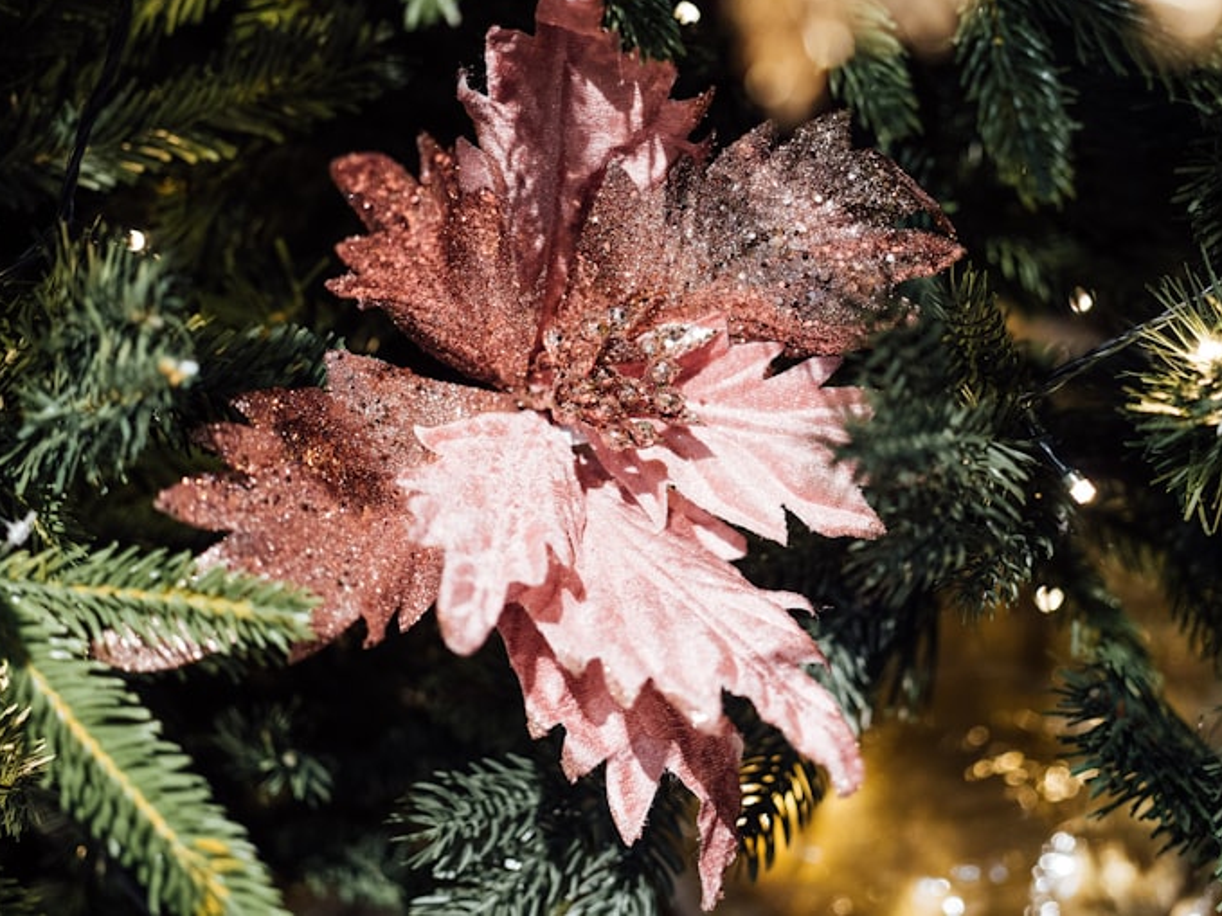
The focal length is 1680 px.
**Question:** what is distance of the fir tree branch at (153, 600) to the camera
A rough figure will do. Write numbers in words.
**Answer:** thirty-nine centimetres

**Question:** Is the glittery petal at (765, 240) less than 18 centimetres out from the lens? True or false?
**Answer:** false

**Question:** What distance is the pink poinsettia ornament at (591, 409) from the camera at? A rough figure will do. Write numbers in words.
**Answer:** forty-two centimetres

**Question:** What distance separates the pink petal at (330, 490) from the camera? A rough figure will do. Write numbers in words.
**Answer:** forty-one centimetres

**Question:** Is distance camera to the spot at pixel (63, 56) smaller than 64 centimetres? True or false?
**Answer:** true

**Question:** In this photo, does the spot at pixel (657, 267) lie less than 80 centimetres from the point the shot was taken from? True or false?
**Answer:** true

